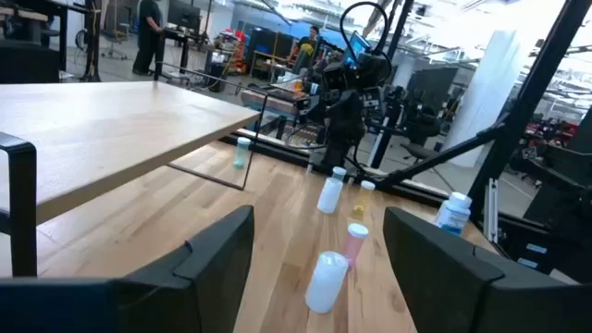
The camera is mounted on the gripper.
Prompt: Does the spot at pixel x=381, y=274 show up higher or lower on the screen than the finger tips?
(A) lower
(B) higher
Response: A

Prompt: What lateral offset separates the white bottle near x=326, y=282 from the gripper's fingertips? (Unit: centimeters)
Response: 1.9 centimeters right.

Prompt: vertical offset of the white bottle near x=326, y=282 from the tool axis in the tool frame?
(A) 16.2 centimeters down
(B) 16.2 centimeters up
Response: A

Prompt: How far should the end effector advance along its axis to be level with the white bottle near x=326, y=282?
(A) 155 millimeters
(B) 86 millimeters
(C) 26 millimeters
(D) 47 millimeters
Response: A

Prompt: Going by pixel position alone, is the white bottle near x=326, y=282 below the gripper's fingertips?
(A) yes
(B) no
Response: A

